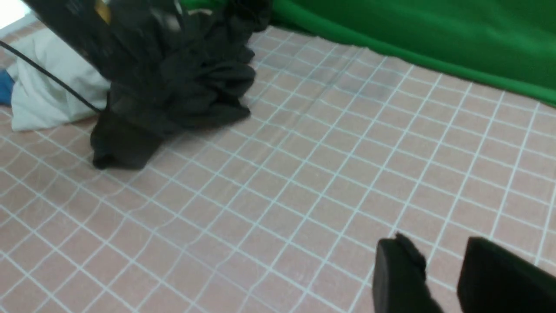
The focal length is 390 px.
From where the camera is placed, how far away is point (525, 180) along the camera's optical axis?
1.582 feet

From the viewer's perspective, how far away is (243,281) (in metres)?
0.433

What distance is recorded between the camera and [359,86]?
631 mm

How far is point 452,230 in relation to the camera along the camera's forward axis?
1.470ft

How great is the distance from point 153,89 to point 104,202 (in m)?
0.166

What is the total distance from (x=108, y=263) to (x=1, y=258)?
0.147 meters

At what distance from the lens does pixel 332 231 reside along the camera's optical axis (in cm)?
46.3

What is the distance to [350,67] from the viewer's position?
666 mm

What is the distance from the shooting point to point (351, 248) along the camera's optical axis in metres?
0.446

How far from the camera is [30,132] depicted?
654mm

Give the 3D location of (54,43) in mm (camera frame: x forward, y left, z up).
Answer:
(624, 366, 189)

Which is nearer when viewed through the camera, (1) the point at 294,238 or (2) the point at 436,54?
(1) the point at 294,238

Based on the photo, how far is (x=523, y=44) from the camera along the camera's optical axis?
1.818 ft

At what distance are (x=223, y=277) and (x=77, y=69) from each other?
409 mm

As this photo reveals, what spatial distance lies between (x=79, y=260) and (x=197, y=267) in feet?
0.492

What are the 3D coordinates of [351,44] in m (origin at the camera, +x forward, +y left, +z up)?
(0.705, -0.116, 0.214)

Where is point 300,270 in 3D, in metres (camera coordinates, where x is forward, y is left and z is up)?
(0.434, -0.016, -0.118)

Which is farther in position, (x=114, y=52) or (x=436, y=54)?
(x=436, y=54)

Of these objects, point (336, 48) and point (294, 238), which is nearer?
point (294, 238)

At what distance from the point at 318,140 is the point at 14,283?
0.420 meters

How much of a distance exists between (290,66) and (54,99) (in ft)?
1.258
